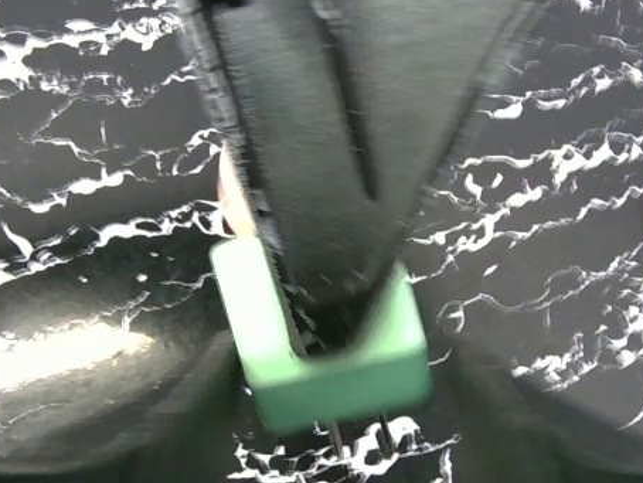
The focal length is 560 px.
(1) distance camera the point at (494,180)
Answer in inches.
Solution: Depth: 15.2 in.
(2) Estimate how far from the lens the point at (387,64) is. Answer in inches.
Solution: Roughly 3.9 in.
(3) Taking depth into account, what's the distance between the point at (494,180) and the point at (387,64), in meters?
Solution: approx 0.309 m
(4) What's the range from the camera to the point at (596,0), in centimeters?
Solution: I'd estimate 48.8 cm.
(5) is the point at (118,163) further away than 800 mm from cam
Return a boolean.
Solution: False
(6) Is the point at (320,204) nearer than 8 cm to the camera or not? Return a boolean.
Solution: False
